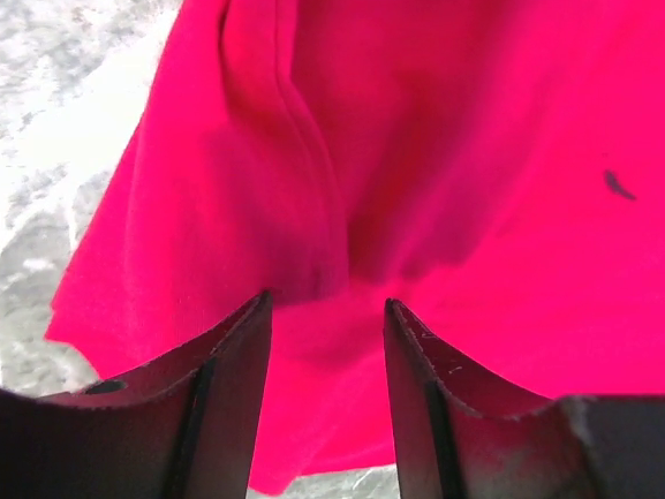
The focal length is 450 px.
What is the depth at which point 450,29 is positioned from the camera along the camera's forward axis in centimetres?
12.5

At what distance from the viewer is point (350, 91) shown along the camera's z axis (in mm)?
133

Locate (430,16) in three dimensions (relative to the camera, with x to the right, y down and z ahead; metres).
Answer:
(0.027, -0.064, 0.123)

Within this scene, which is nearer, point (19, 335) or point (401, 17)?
point (401, 17)

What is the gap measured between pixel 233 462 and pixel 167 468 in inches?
1.56

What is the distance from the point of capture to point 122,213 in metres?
0.145

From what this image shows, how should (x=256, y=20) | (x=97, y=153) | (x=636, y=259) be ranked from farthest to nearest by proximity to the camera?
1. (x=636, y=259)
2. (x=97, y=153)
3. (x=256, y=20)

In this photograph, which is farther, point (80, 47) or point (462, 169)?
point (462, 169)

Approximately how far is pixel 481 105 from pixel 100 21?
10.6 centimetres

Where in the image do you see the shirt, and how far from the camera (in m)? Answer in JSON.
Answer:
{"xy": [312, 204], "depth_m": 0.148}

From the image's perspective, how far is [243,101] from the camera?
0.128 metres

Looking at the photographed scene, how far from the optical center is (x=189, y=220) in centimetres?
14.5

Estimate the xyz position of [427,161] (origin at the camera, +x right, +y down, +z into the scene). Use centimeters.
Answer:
(3.0, -2.8, 14.3)

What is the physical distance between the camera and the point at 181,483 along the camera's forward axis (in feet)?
0.235

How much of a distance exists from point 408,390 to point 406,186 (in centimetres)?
7.5

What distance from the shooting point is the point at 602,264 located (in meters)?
0.187

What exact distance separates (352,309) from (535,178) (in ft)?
0.269

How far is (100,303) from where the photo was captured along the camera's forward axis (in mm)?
159
